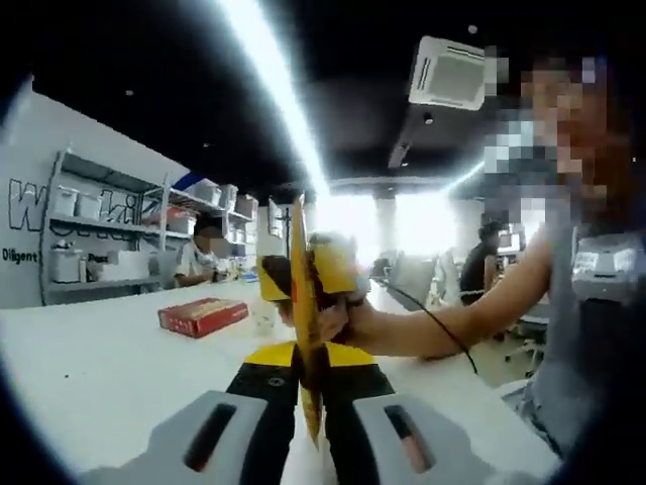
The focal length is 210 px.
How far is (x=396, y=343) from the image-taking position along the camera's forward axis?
273 mm

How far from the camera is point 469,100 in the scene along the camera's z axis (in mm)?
1479

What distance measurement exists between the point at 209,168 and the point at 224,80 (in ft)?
7.348

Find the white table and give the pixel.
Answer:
(91, 375)

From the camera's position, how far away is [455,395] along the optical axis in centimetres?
18.4

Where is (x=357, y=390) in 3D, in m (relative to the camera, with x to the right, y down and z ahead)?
(0.015, 0.053, 0.065)

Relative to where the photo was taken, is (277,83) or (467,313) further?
(277,83)

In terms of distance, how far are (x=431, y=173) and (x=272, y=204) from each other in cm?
373.7

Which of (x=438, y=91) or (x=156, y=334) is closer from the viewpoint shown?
(x=156, y=334)

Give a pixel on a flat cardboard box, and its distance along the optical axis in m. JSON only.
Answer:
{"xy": [203, 316], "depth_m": 0.446}

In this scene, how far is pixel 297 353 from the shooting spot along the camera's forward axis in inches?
3.99

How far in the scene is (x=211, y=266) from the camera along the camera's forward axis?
151.8 cm

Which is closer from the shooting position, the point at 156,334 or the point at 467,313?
the point at 467,313

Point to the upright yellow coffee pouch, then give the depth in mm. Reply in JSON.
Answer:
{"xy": [301, 293], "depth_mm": 107}

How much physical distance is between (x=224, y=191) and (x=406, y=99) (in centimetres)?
331.3

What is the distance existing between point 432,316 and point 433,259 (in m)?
0.840

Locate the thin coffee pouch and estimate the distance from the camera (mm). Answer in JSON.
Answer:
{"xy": [302, 313], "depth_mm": 104}

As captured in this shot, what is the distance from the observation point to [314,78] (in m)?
1.789

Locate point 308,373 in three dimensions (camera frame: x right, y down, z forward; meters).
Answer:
(-0.005, 0.065, 0.096)

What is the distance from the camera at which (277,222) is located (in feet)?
7.429

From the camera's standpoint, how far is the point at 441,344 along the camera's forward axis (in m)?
0.282
